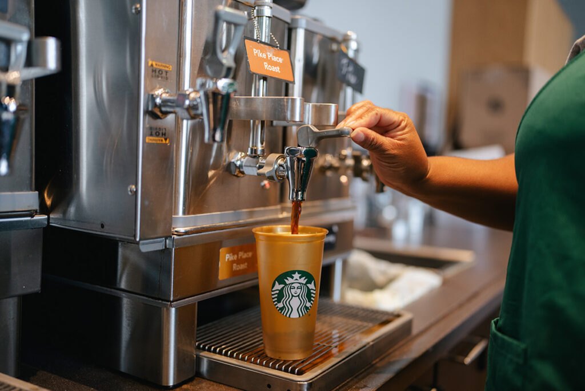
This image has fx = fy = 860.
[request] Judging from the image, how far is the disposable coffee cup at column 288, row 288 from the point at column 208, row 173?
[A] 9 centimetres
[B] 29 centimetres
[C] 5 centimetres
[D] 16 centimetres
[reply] D
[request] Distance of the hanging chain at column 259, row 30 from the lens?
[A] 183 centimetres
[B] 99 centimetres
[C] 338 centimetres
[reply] B
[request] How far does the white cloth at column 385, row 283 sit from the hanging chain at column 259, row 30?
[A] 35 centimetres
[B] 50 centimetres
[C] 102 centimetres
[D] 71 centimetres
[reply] D
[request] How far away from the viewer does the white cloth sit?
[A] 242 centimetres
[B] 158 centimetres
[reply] B
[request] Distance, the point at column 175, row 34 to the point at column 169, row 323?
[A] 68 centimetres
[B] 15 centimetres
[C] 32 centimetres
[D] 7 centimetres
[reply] C
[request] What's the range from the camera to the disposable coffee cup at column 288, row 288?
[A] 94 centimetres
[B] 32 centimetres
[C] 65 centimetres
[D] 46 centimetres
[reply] A
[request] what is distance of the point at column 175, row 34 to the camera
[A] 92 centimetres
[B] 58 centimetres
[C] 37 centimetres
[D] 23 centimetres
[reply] A
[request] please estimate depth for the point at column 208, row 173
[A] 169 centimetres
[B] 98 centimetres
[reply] B
